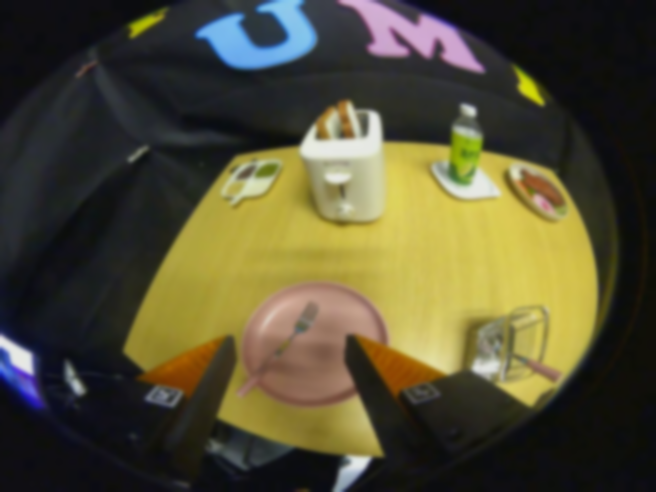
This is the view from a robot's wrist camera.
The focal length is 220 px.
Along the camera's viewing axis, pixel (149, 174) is 67.3 cm out.
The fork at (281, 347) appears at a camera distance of 27.8 cm.
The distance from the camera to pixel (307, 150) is 30.6 cm.
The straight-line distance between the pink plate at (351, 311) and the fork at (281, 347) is 11.5 cm.
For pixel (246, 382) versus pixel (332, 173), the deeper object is pixel (332, 173).
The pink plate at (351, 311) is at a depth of 30.1 cm.
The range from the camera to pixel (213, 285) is 37.5 cm.
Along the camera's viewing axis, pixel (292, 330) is 29.4 cm out.
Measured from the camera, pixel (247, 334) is 28.1 cm away.
